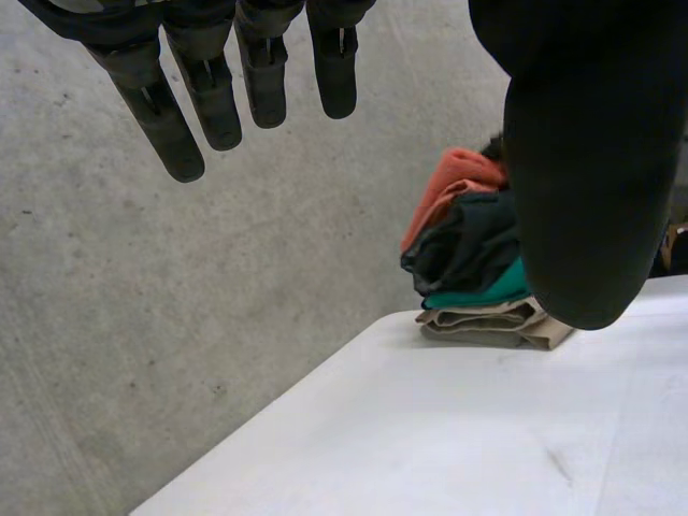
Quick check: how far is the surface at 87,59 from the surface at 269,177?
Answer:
347mm
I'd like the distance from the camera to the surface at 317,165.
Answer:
941mm
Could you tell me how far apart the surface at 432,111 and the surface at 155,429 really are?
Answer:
1166mm
